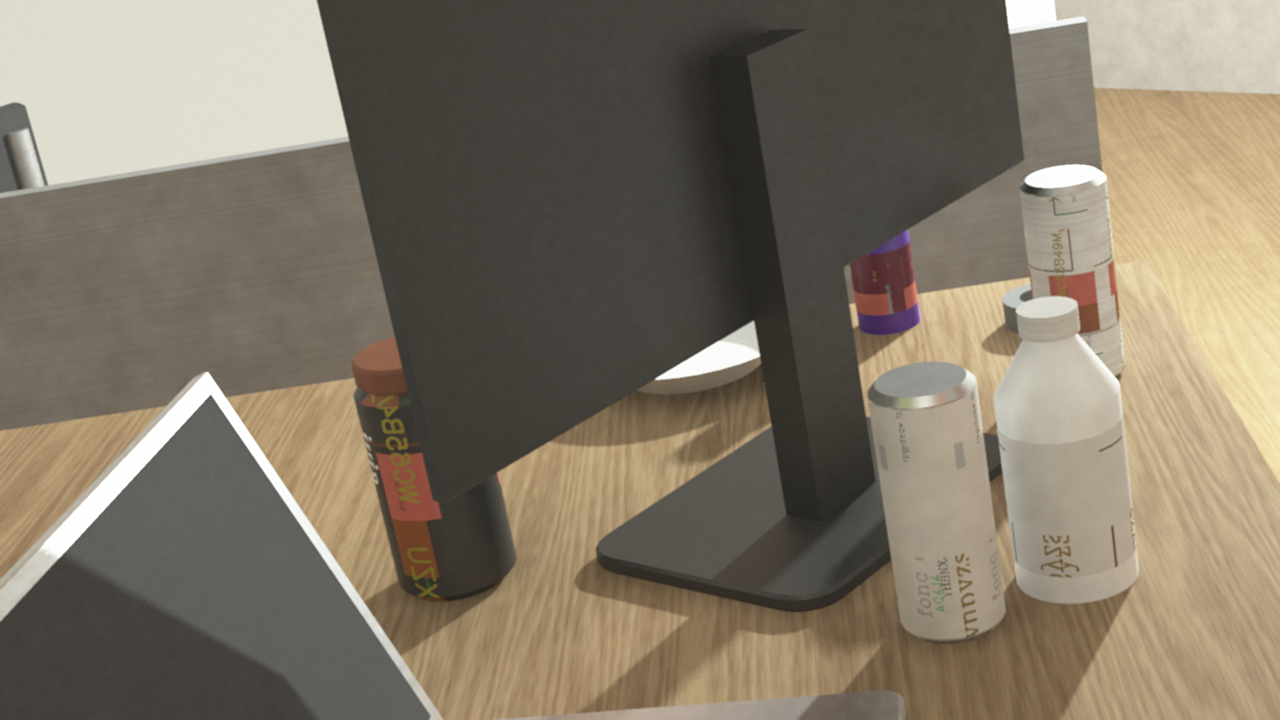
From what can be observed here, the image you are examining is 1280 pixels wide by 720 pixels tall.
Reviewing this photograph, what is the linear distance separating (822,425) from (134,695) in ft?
1.527

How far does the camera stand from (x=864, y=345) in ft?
4.644

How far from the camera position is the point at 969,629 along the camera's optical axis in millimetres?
994

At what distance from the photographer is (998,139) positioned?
1288 mm

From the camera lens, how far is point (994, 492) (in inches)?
45.49

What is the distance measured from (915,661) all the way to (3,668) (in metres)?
0.454

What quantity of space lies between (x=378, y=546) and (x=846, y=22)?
1.395 ft

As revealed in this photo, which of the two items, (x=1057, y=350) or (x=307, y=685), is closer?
(x=307, y=685)

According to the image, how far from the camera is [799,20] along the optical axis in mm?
1119

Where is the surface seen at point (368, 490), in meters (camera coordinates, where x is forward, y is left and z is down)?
(1.327, 0.179, 0.086)

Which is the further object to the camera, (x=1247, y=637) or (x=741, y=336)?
(x=741, y=336)

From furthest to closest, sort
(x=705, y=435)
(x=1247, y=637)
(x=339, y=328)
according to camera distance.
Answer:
(x=339, y=328) → (x=705, y=435) → (x=1247, y=637)

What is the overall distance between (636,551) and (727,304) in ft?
0.509

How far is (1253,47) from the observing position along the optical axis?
15.053 feet

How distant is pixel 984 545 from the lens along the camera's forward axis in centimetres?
98.6

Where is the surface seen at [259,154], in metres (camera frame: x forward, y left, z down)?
(1.777, 0.337, -0.182)

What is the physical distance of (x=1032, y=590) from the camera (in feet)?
3.379

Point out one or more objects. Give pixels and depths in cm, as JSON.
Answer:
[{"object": "can", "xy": [1075, 252], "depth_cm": 124.0}, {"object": "monitor", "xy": [664, 236], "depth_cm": 105.1}]
